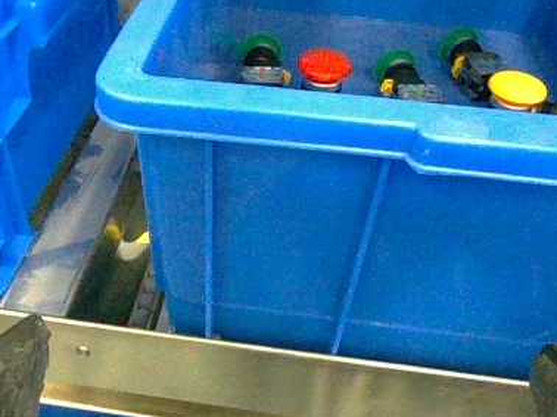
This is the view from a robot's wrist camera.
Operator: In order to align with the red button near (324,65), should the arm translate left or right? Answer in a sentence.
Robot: The side of the gripper that the red button near (324,65) is on is the right.
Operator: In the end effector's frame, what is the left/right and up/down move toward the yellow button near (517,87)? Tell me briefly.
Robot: Go 8.3 inches right and 2.8 inches down.
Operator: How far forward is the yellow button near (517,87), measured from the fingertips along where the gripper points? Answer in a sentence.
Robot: The approach-axis offset between the TCP and the yellow button near (517,87) is 14.2 inches.
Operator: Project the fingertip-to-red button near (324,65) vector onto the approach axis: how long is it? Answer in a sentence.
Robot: Looking down the gripper's axis, the fingertips are behind the red button near (324,65) by 14.5 inches.
